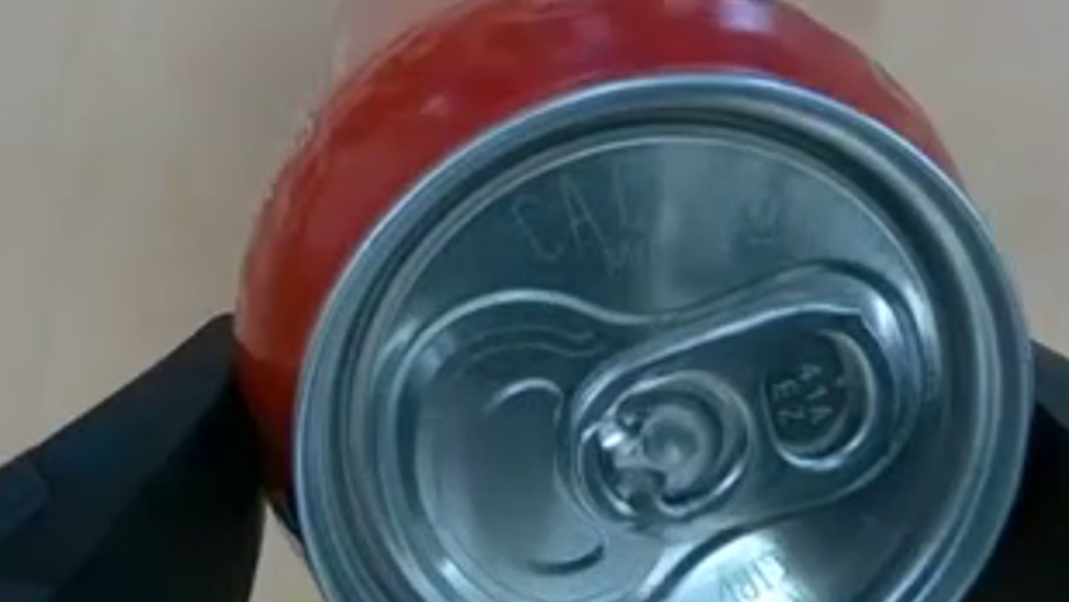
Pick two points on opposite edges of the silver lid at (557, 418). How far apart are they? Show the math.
True span ≈ 5.2 cm
Edge pixels: (299, 418), (1025, 418)
Span in the image = 1025 - 299 = 726 px
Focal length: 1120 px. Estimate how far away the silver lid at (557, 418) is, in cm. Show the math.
Distance = focal length × true span / span in the image = 1120 × 5.2 / 726 = 8.0 cm
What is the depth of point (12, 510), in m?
0.067
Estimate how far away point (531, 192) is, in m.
0.077
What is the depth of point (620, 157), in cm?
7.7
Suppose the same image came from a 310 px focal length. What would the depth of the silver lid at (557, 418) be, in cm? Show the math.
Distance = focal length × true span / span in the image = 310 × 5.2 / 726 = 2.2 cm
